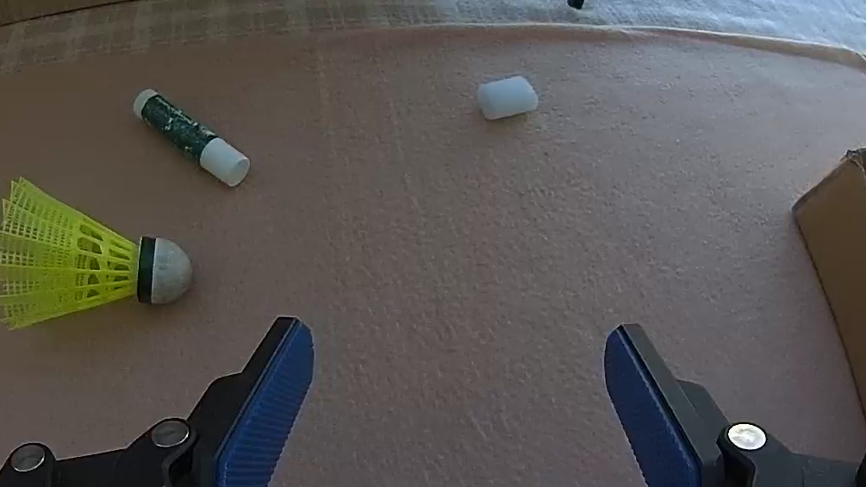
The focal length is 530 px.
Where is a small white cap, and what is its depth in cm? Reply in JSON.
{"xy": [506, 97], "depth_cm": 27.9}
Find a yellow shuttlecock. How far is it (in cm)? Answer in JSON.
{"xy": [56, 265], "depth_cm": 14.9}
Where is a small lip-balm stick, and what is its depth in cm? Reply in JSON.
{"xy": [171, 121], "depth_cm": 22.2}
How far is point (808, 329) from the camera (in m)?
0.255
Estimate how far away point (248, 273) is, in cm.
20.9
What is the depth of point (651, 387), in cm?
8.7
